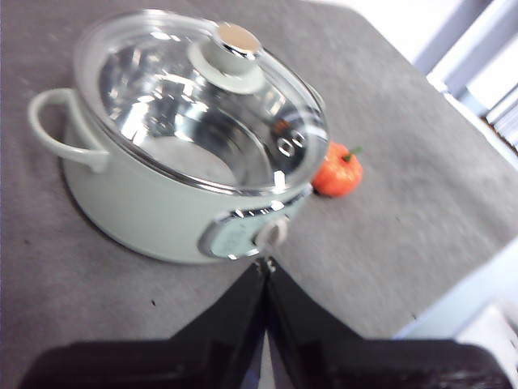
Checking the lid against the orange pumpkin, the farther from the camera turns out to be the orange pumpkin.
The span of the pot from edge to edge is 0.232 metres.
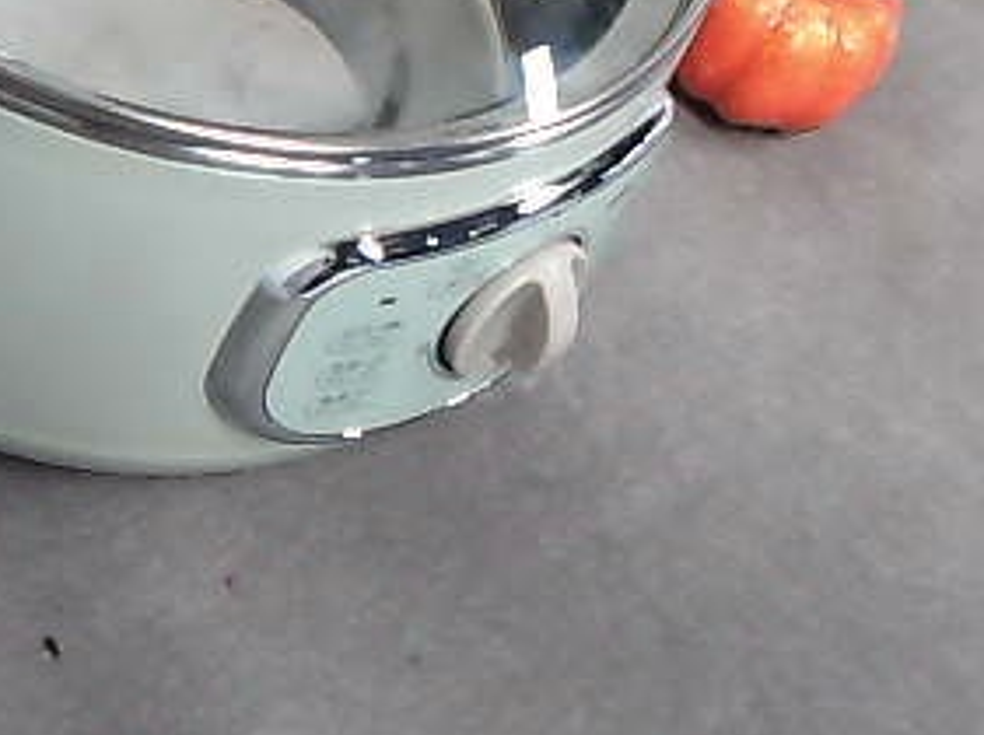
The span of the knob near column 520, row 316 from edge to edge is 0.034 metres.
